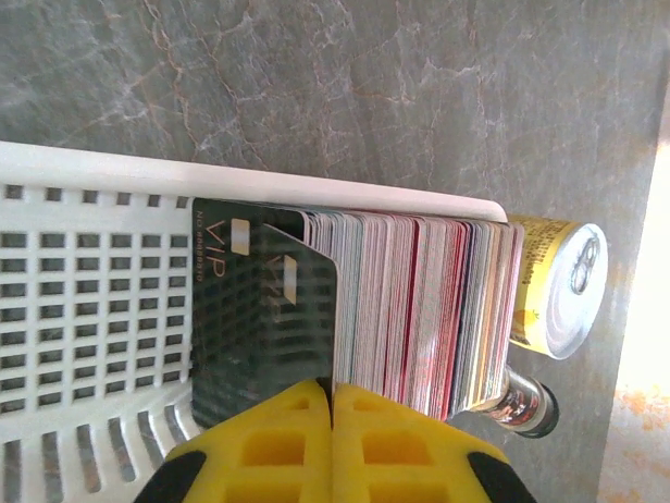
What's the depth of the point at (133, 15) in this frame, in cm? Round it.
13 centimeters
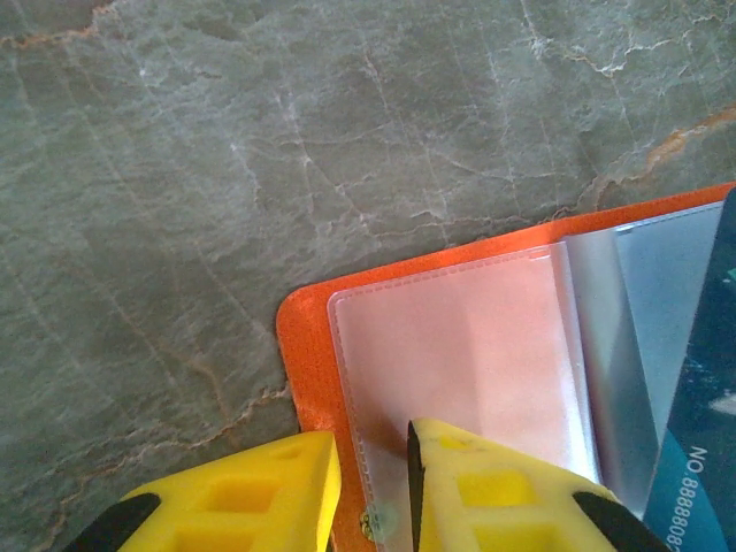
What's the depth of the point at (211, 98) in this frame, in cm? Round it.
9 centimeters
